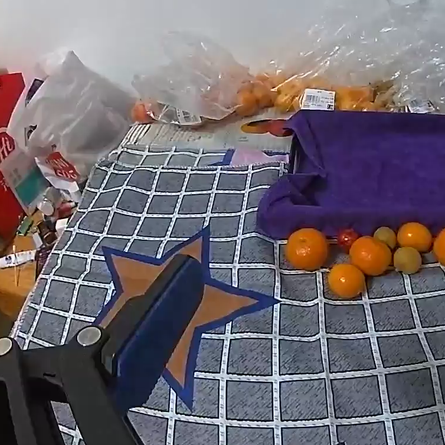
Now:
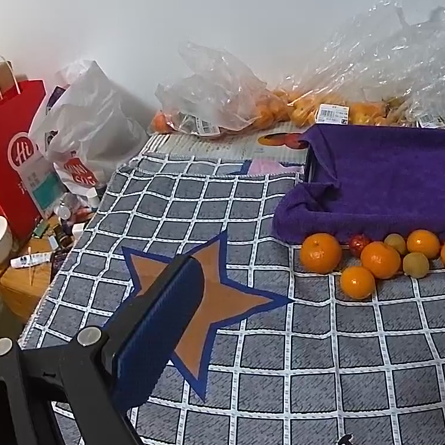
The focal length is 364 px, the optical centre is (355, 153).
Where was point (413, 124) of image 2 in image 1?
[402, 109]
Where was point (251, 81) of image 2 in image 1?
[232, 67]
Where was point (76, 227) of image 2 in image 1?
[59, 223]
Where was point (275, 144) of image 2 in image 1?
[258, 131]
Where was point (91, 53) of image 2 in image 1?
[69, 44]
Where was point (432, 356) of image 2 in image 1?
[426, 358]
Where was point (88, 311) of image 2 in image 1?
[70, 317]
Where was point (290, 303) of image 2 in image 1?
[276, 303]
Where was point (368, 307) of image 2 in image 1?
[358, 306]
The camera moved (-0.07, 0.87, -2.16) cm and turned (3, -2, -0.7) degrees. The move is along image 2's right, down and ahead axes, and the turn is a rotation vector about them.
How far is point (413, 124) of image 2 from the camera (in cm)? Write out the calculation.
Match in image 1: (402, 109)
Lens distortion: small
With the camera's turn undone = (402, 109) rotated by (-3, 2, 0.7) degrees = (415, 129)
Disparity in y = 129 − 124 = 5 px, too small to triangulate
Depth by eye ≈ 57.8 cm
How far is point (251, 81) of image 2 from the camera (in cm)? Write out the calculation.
Match in image 1: (232, 67)
Lens distortion: too large to triangulate
Depth by eye ≈ 51.7 cm
